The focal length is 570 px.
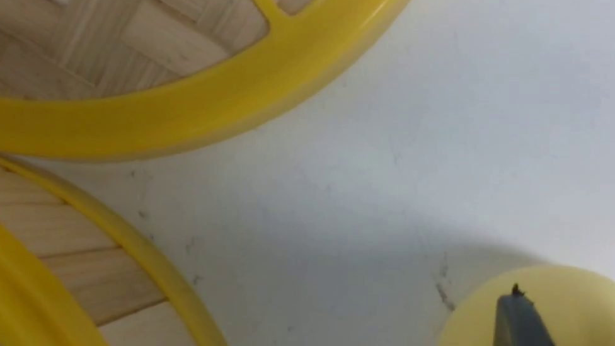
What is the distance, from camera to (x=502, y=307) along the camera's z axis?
10.2 centimetres

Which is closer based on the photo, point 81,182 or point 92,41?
point 92,41

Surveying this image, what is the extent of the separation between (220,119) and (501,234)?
8.2 centimetres

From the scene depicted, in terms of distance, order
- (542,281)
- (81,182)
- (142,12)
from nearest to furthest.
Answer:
(542,281) < (142,12) < (81,182)

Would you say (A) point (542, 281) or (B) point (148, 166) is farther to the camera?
(B) point (148, 166)

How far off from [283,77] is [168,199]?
0.05m

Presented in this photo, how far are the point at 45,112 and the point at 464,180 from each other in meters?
0.11

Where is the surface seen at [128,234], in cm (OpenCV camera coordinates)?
(-4.8, 1.7, 15.7)

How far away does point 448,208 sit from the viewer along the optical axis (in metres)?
0.16

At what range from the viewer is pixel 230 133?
0.16 meters

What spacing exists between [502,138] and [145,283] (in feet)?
0.34

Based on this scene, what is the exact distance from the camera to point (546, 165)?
0.15 metres

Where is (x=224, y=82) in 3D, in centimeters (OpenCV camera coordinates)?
(-2.1, -2.3, 15.0)

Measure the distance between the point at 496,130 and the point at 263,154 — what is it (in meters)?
0.07

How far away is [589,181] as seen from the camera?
0.15 meters

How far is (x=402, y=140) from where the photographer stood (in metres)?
0.16

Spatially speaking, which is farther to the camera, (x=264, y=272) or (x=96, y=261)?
(x=264, y=272)

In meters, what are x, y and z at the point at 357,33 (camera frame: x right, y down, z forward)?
(0.013, -0.036, 0.149)

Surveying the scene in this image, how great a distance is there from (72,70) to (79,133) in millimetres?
16

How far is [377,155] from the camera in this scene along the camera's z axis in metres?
0.16

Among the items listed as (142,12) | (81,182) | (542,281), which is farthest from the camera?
(81,182)

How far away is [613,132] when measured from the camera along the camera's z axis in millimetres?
152

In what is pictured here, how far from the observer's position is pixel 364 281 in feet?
0.52
